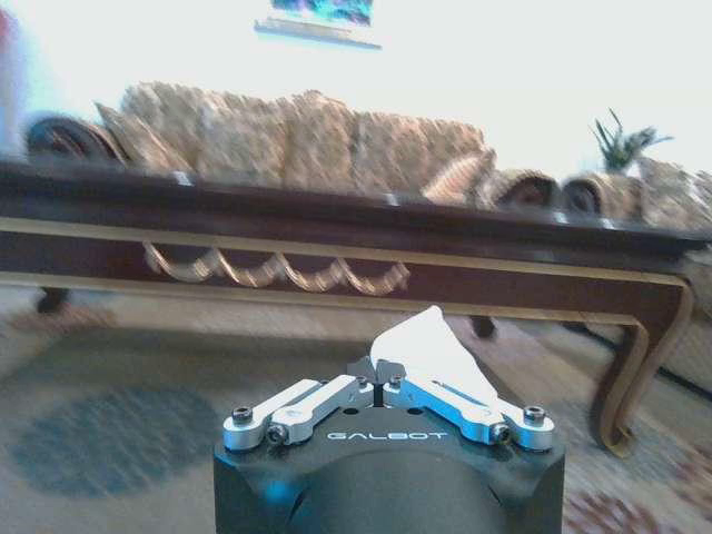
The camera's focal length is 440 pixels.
Input: The spot at pixel (x=205, y=48) is how far from the camera?
Output: About 2.55 m
Input: Which is nearer in depth, the spot at pixel (x=397, y=171) or the spot at pixel (x=670, y=51)?
Output: The spot at pixel (x=397, y=171)
Input: How far back from the lens is the spot at pixel (x=427, y=122)?
Output: About 2.51 m
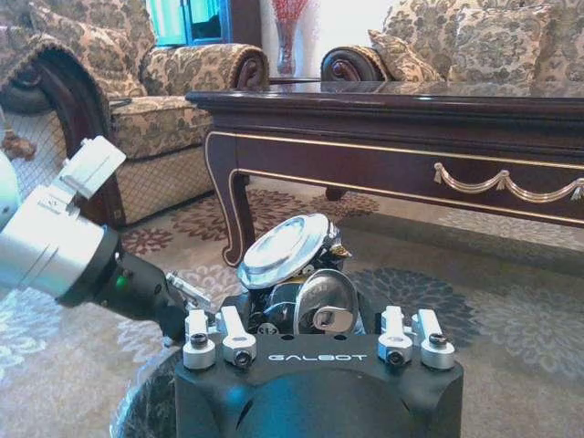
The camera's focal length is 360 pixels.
Input: The spot at pixel (x=423, y=272) is how far from the camera?
Output: About 1.05 m
Input: Which is nearer in depth, the spot at pixel (x=190, y=207) or the spot at pixel (x=463, y=192)?
Output: The spot at pixel (x=463, y=192)
Input: How far back from the lens is the spot at pixel (x=436, y=119)?
Output: About 0.65 m
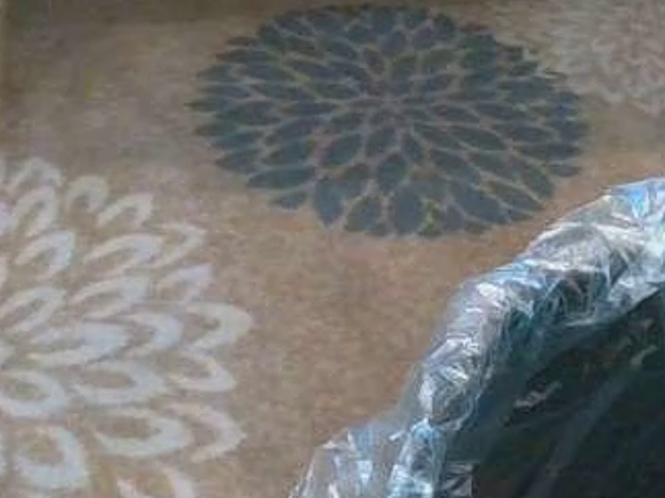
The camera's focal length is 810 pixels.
Input: The spot at pixel (x=268, y=173) is how far from the camera?
Output: About 0.71 m
Input: Which is nearer in depth, the spot at pixel (x=71, y=478) or the spot at pixel (x=357, y=256)?
Output: The spot at pixel (x=71, y=478)
Input: How far back from the lens is the spot at pixel (x=186, y=58)?
Output: About 0.83 m
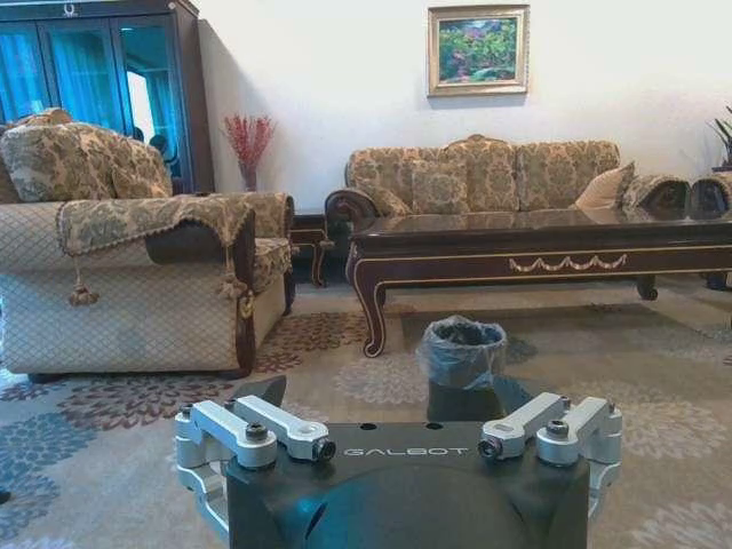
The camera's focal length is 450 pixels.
Input: The spot at pixel (x=569, y=323) is how far from the camera?
Output: About 2.16 m
Input: Which is nearer in depth, the spot at pixel (x=490, y=126) or the spot at pixel (x=384, y=262)?
Output: The spot at pixel (x=384, y=262)
Input: How far back from the lens is the spot at pixel (x=557, y=175)?
Output: About 3.35 m
